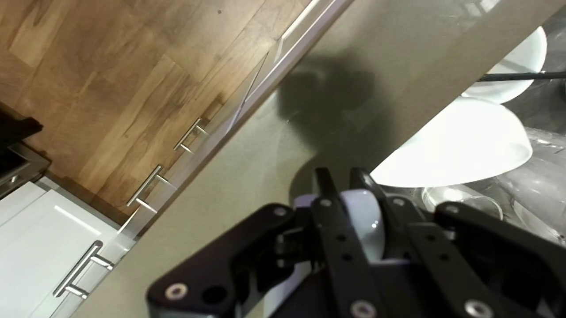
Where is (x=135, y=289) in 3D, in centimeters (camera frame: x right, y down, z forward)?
(-13.5, 11.7, 29.3)

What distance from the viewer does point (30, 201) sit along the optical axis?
1.113 m

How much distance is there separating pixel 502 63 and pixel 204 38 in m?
0.919

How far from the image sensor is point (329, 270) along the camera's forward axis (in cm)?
8.2

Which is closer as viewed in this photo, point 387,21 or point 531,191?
point 387,21

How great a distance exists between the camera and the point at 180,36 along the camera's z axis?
1.068 meters

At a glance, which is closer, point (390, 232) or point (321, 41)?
point (390, 232)

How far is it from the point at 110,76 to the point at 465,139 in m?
1.160

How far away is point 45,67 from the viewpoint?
43.82 inches

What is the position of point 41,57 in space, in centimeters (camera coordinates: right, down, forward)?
(-82.4, -34.7, 110.0)

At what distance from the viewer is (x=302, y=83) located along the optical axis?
21.2 cm

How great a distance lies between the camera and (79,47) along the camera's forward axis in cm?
108.5

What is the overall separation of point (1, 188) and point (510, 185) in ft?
4.457

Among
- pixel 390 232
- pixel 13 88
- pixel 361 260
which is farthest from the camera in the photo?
pixel 13 88

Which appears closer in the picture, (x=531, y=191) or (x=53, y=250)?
(x=531, y=191)

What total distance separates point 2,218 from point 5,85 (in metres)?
0.475

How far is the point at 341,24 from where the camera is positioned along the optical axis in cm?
19.7

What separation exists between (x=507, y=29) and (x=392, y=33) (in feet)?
0.227

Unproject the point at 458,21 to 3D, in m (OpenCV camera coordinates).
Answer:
(0.105, -0.083, 0.195)

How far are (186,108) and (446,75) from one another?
1.075 metres

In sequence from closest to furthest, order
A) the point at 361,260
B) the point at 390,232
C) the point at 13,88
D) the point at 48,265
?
the point at 361,260 < the point at 390,232 < the point at 48,265 < the point at 13,88

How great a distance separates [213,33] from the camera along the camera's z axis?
1.064 m

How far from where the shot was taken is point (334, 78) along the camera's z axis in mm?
211
